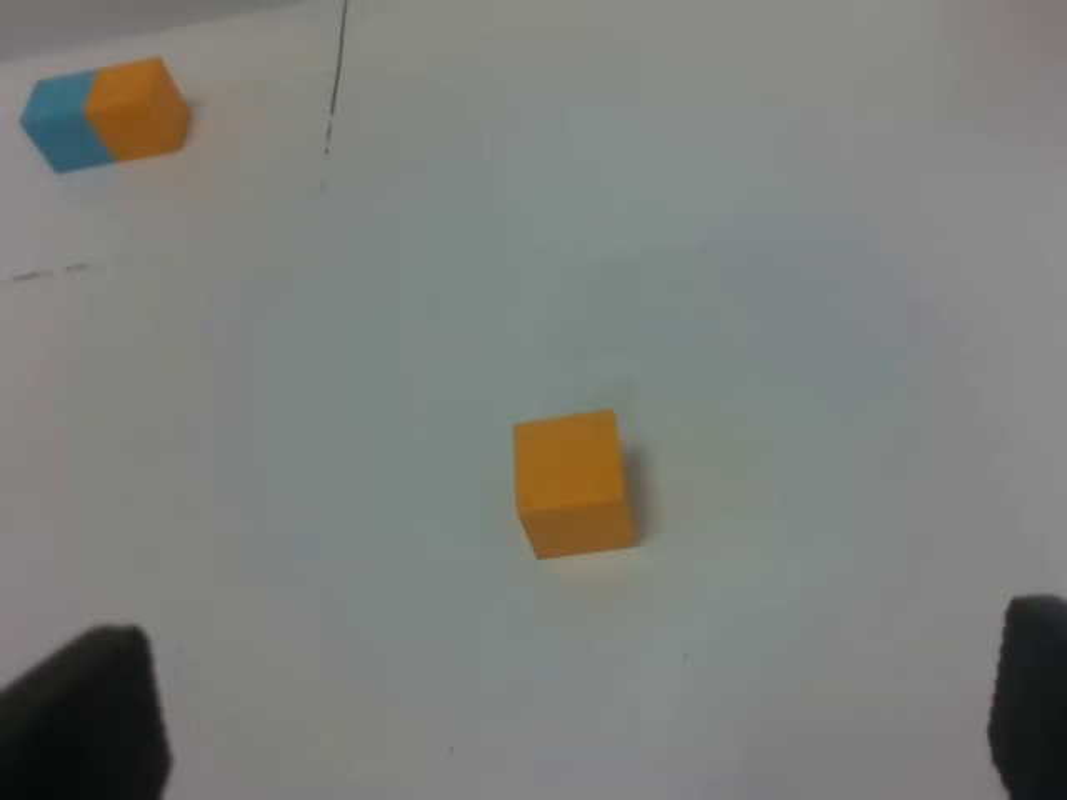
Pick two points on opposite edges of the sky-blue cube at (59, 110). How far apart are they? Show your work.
True span ≈ 4.4 cm
Edges: (53, 79), (72, 168)
Apparent span = √((72 − 53)² + (168 − 79)²) = 91 px
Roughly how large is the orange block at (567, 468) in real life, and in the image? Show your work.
True span ≈ 4.6 cm
Edges: (560, 418), (580, 552)
Apparent span = √((580 − 560)² + (552 − 418)²) = 135 px
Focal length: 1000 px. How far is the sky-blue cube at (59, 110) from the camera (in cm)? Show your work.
Depth = focal length × true span ÷ apparent span = 1000 × 4.4 ÷ 91 = 48.4 cm
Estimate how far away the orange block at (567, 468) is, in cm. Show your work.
Depth = focal length × true span ÷ apparent span = 1000 × 4.6 ÷ 135 = 34.1 cm
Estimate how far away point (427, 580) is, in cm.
34.5
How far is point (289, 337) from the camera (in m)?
0.426
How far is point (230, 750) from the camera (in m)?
0.318
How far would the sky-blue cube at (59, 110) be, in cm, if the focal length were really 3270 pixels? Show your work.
Depth = focal length × true span ÷ apparent span = 3270 × 4.4 ÷ 91 = 158.1 cm
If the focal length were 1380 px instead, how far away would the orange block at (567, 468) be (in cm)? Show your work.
Depth = focal length × true span ÷ apparent span = 1380 × 4.6 ÷ 135 = 47.0 cm
